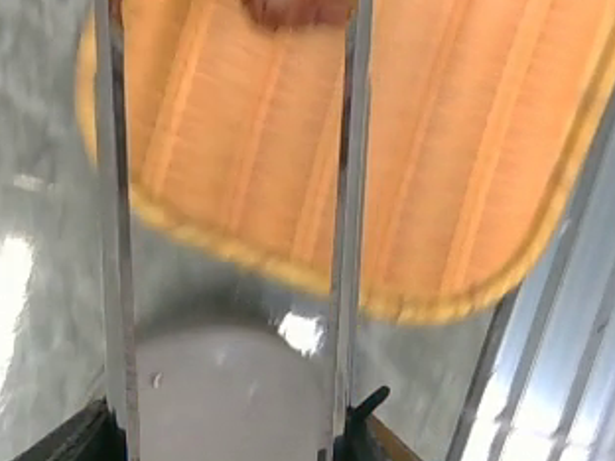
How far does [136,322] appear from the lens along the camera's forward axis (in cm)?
31.3

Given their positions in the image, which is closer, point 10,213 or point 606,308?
point 10,213

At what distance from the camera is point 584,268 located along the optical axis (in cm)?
35.2

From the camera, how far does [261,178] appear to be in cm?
30.8

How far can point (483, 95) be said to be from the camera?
0.33m

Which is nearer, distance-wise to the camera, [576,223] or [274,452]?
[274,452]

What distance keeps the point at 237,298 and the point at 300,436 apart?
66 mm

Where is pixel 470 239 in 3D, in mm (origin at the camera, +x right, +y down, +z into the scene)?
(66, 4, 323)

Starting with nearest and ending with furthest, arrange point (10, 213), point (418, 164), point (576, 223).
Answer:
point (10, 213), point (418, 164), point (576, 223)

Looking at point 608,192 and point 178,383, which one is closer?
point 178,383

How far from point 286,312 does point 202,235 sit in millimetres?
56

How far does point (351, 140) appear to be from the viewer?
32.0 centimetres

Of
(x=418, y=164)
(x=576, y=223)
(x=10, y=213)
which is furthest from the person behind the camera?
(x=576, y=223)

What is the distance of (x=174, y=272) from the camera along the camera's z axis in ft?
1.04

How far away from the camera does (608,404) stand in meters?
0.36

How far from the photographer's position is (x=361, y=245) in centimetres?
31.4

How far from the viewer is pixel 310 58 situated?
31.7 centimetres

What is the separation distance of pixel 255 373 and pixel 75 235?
9.3 cm

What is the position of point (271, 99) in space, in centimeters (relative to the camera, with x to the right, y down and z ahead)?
(-1.5, -5.1, 31.3)

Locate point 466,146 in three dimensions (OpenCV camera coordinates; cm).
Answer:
(6.5, -3.3, 32.7)

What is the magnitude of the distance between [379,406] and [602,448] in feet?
0.36

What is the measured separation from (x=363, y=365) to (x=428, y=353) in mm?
30

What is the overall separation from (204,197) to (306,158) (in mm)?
45
